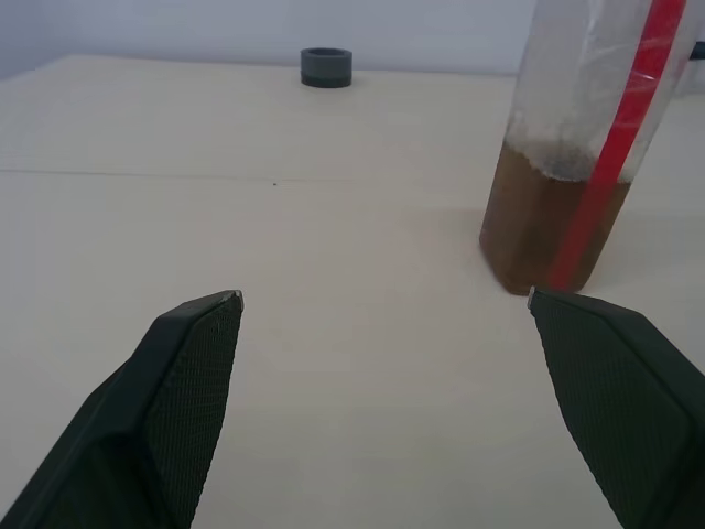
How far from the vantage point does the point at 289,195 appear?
28.1 centimetres

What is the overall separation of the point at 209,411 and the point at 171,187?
0.780 feet

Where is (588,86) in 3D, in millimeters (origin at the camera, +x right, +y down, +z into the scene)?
(90, -70, 165)

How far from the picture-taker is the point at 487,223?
23.7 centimetres

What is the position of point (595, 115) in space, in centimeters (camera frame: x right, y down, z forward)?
(9.5, -6.0, 16.8)

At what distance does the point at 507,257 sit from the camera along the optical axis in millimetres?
216

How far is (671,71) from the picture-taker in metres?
0.156

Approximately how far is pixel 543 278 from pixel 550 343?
0.128 metres

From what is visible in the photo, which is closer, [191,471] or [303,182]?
[191,471]

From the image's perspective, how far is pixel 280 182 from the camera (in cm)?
29.8

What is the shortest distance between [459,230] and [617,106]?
0.356 ft

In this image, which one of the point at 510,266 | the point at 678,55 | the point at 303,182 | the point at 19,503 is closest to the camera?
the point at 19,503

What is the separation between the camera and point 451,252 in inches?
9.35

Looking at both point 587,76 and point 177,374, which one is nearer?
point 177,374

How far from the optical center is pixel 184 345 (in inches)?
2.72

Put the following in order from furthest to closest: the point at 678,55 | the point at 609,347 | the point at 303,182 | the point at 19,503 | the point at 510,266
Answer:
the point at 303,182 > the point at 510,266 > the point at 678,55 > the point at 609,347 > the point at 19,503

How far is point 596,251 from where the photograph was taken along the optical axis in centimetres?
20.5

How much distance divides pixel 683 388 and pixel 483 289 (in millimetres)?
154

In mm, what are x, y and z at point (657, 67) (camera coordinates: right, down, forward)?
(110, -72, 154)

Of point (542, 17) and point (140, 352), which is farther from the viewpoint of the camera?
point (542, 17)

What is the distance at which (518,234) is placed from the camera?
0.208 meters

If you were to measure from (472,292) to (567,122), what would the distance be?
85mm

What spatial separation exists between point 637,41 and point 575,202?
2.49 inches
